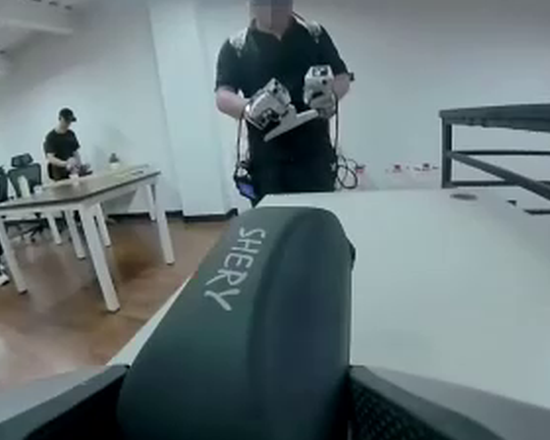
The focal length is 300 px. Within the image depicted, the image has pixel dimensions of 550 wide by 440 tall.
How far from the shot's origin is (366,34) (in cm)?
236.7

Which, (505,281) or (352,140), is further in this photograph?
(352,140)

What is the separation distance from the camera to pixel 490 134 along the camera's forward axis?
2301 mm

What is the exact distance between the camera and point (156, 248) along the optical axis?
2.537 meters

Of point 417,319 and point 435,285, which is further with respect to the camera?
point 435,285

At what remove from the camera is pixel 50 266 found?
2.324 meters

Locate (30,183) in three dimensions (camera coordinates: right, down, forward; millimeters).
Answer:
(-3507, -547, 3402)

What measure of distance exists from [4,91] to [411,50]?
5.624 m

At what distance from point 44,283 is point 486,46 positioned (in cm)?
429.3

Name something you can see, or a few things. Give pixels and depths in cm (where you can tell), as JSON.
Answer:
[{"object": "person", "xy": [275, 54], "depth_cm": 96.9}, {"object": "table", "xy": [525, 299]}, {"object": "glasses case", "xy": [240, 358]}]

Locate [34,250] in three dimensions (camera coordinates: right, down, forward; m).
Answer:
(-2.831, 0.361, 2.810)

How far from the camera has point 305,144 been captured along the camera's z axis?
41.23 inches

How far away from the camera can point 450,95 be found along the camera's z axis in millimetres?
2354

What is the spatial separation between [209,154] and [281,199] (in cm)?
237.2

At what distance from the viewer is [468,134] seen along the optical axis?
7.775 ft

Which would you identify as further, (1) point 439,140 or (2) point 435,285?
(1) point 439,140

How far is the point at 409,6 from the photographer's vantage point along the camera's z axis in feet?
7.203

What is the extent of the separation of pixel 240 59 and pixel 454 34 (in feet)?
7.565
